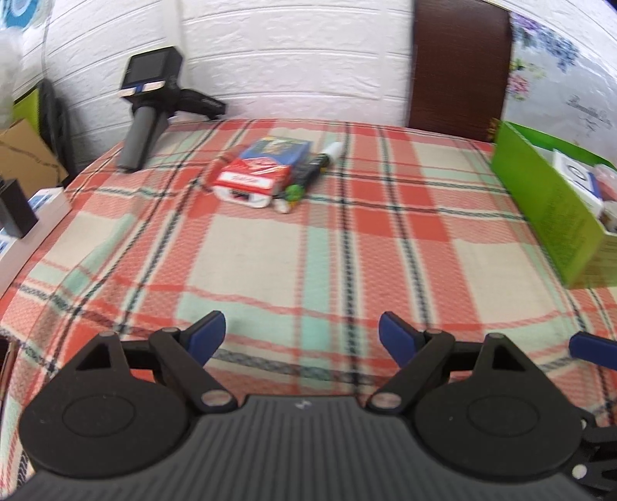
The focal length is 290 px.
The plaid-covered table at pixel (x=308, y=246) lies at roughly 0.210 m from the camera.
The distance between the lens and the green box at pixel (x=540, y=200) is 0.207 m.
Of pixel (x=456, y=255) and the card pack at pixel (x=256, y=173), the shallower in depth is pixel (x=456, y=255).
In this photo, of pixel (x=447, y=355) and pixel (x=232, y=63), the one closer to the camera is pixel (x=447, y=355).
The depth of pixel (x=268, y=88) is 0.413 m.
